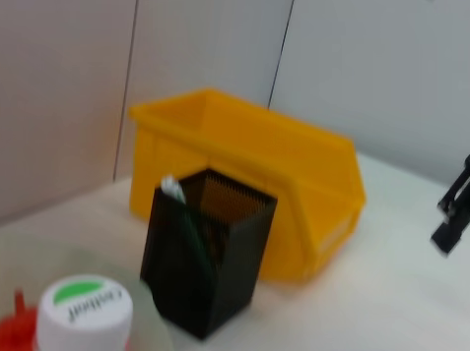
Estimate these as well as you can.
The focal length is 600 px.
(1) Would a sticker reading 'bigger of the pair' be misplaced if it went on the bottle cap at column 86, row 311 rather than the pen holder at column 206, row 242?
Solution: yes
(2) Would the gripper need to open less wide for the bottle cap at column 86, row 311 than for the pen holder at column 206, row 242?
Solution: yes
